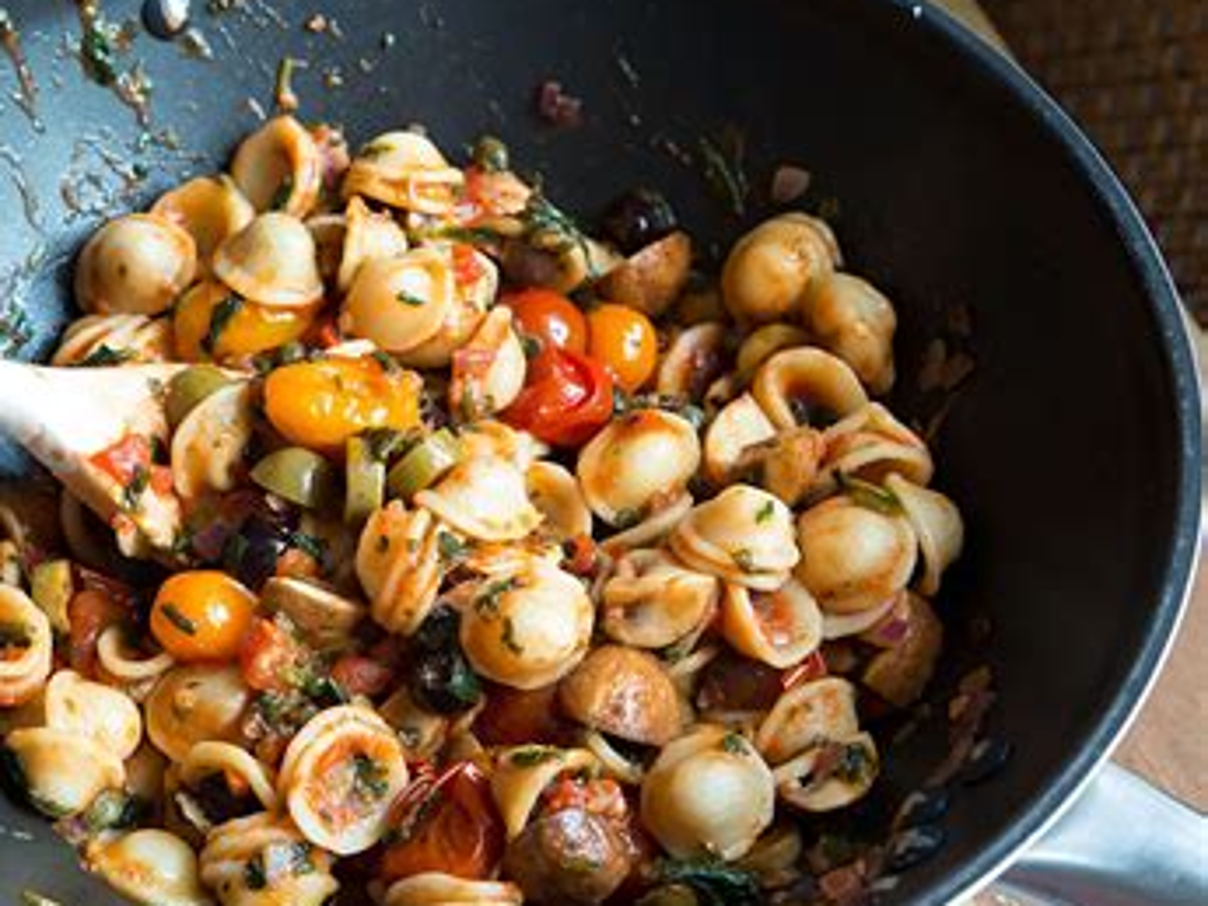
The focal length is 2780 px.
The maximum extent of the yellow cherry tomato near (337, 400) is roughly 1.1in.
The yellow cherry tomato near (337, 400) measures 0.7in across.
Measured across, the red cherry tomato near (446, 827) comes to 0.9in.
The red cherry tomato near (446, 827) sits 18.9in from the camera.
